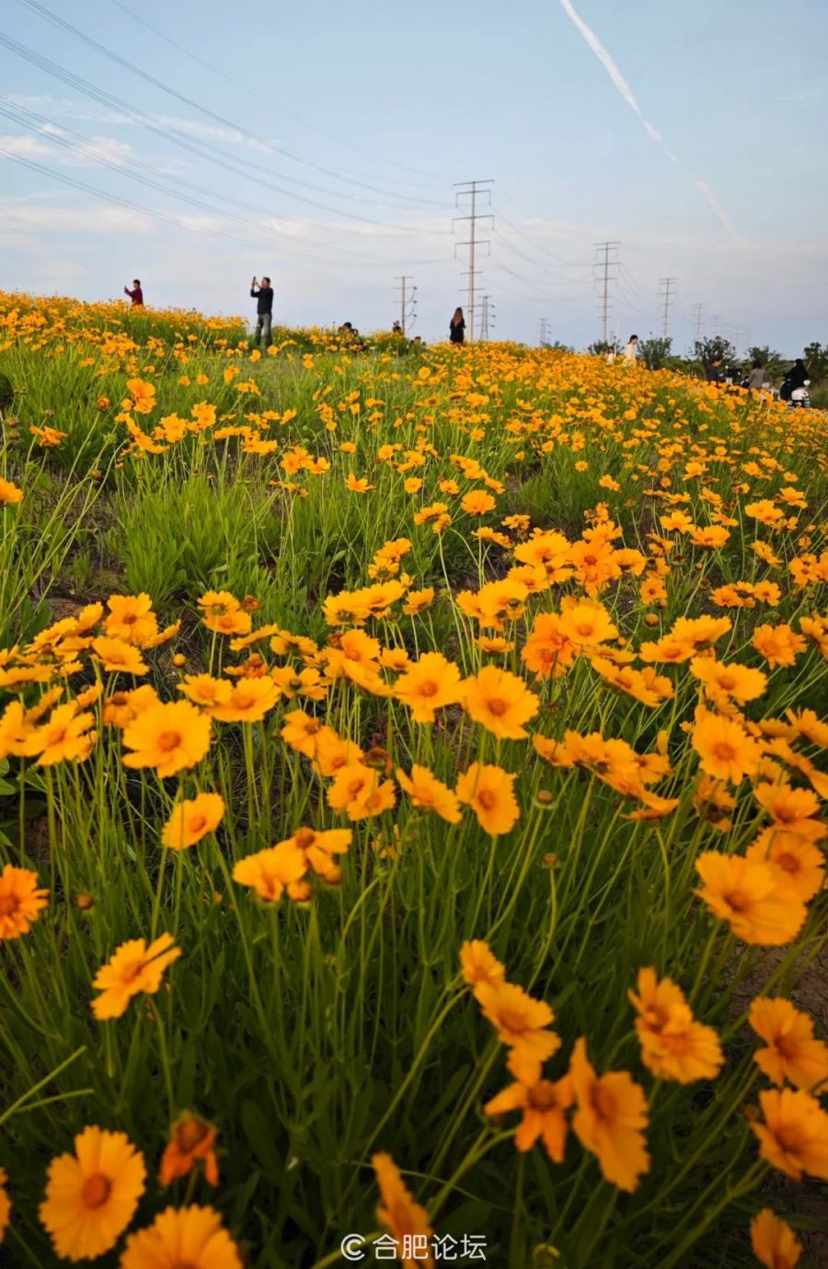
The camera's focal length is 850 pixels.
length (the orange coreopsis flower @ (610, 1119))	5.3cm
